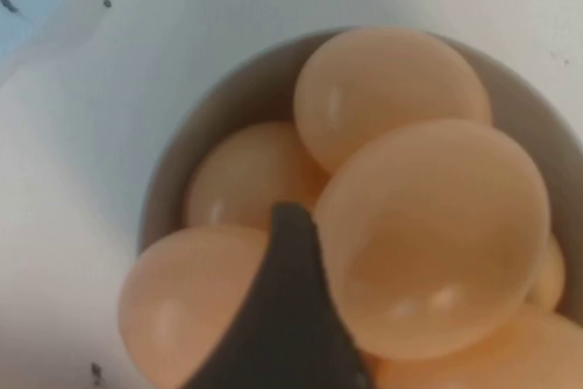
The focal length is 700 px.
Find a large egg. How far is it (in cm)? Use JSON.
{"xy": [433, 217], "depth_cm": 13.5}
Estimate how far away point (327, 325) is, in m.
0.076
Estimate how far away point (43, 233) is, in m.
0.242
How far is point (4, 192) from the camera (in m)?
0.247
